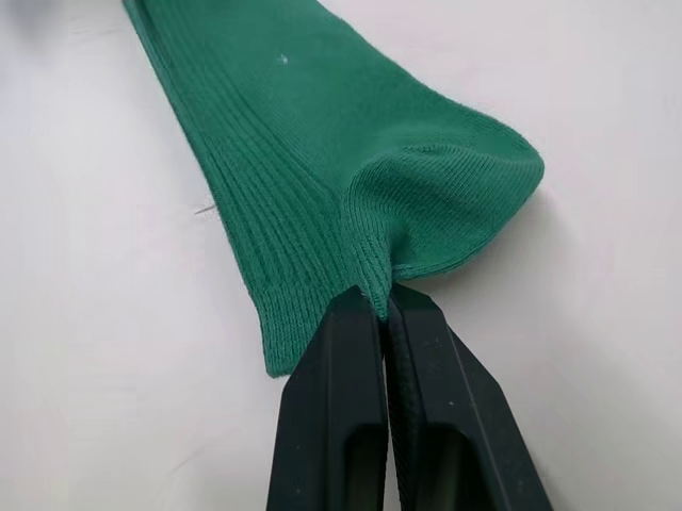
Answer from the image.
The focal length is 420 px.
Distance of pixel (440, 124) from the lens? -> Roughly 13.1 centimeters.
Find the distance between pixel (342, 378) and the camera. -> Approximately 6.4 centimeters.
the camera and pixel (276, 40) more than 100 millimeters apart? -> yes
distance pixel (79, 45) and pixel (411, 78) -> They're about 15.8 centimeters apart.
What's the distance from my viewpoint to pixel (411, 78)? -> Depth: 14.7 centimeters.
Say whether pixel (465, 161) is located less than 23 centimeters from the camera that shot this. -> yes
